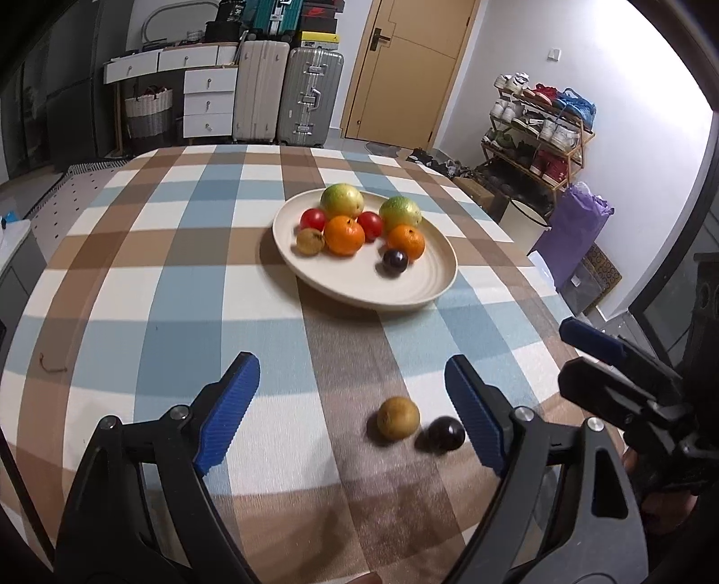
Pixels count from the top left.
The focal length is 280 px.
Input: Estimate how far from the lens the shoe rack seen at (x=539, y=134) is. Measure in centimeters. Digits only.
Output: 119
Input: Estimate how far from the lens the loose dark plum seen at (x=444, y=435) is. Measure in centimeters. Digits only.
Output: 16
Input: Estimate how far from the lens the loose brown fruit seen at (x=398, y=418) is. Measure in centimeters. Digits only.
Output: 16
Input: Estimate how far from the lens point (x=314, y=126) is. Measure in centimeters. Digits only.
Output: 172
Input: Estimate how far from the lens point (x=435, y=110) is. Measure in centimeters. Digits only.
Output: 244
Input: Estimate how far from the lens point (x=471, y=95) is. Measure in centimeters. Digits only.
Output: 213
